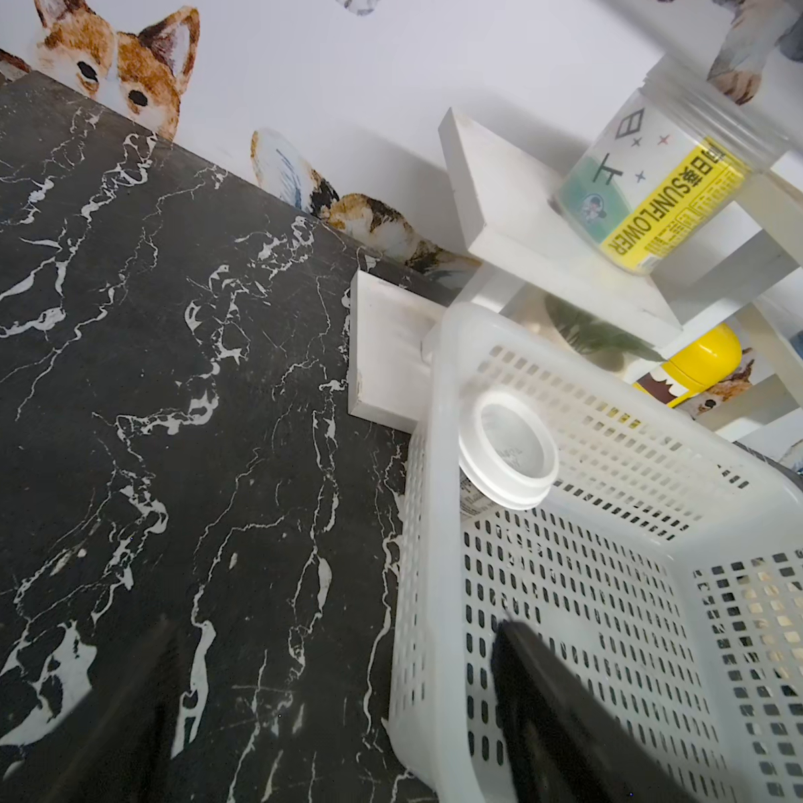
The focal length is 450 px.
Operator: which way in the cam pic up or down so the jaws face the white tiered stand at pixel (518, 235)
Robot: up
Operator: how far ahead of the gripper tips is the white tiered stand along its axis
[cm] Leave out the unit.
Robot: 18.6
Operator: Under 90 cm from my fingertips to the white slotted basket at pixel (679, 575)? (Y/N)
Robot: Y.
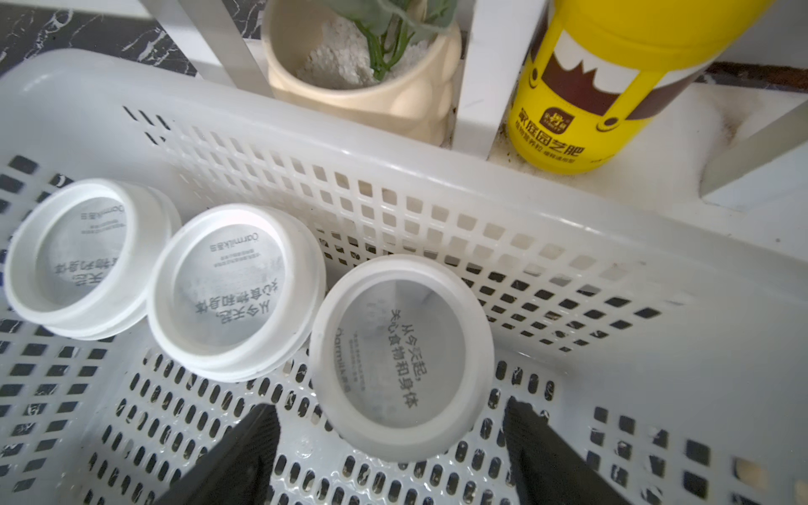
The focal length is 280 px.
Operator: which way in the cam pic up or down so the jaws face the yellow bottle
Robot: up
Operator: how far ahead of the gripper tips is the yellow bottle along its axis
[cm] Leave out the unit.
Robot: 7.2
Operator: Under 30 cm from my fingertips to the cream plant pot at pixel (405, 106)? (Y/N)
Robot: Y.
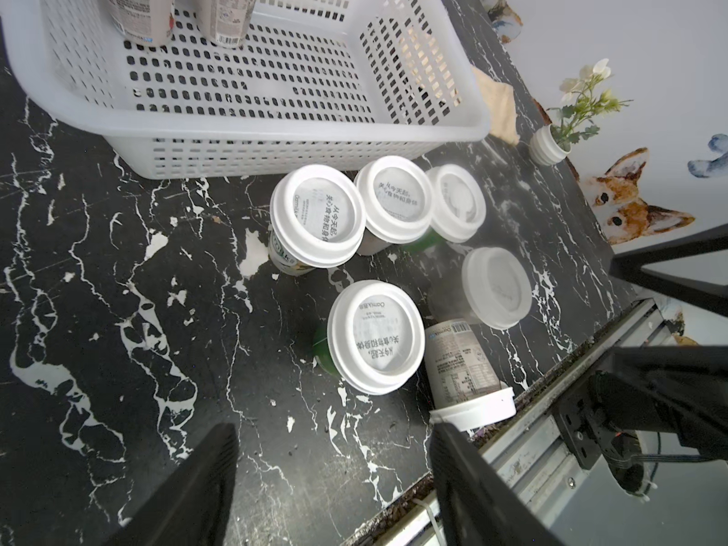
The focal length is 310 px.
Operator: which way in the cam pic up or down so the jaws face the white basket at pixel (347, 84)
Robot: up
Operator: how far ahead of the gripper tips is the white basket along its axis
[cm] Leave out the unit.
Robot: 36.9
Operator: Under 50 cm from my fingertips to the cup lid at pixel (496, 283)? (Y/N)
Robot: Y.
